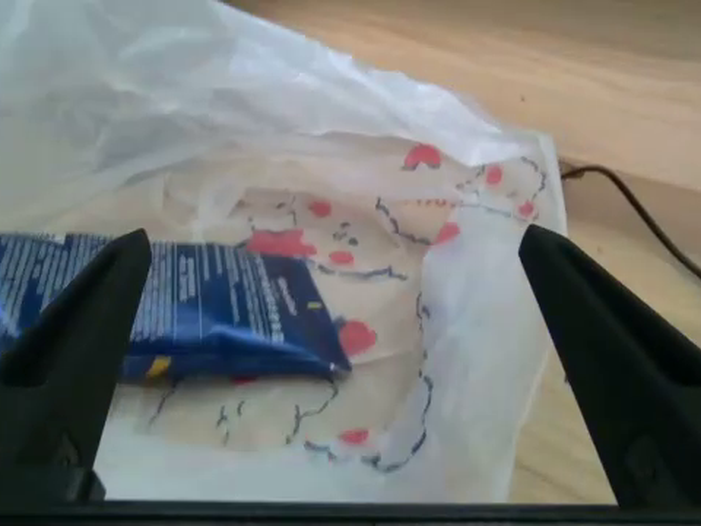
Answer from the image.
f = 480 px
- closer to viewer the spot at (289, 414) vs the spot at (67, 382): The spot at (67, 382).
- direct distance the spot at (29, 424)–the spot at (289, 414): 0.14 m.
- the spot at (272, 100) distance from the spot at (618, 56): 0.33 m.
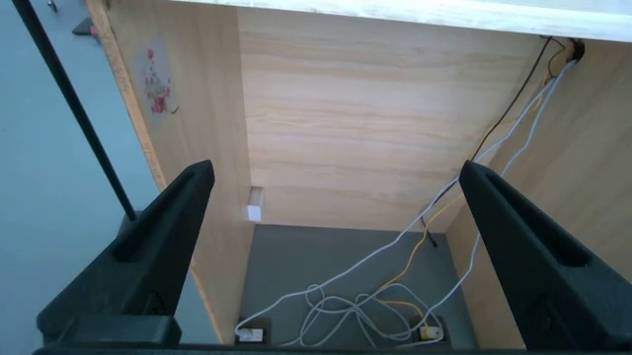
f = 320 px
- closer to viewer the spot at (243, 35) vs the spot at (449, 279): The spot at (243, 35).
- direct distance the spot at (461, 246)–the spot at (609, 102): 0.60 m.
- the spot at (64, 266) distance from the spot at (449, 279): 1.20 m.
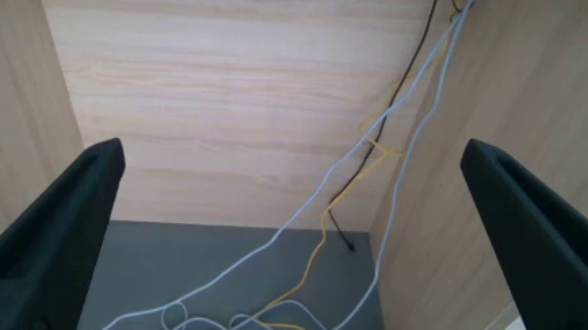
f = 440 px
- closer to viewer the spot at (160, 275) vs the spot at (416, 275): The spot at (416, 275).
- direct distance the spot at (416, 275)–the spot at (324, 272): 0.28 m.
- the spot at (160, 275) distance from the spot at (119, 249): 0.13 m.
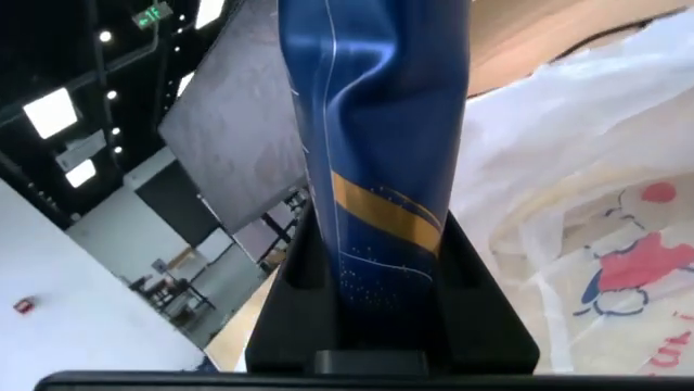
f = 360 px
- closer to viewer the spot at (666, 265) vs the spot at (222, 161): The spot at (666, 265).
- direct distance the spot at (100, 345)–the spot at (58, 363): 0.25 m.
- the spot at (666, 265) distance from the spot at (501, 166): 0.10 m.
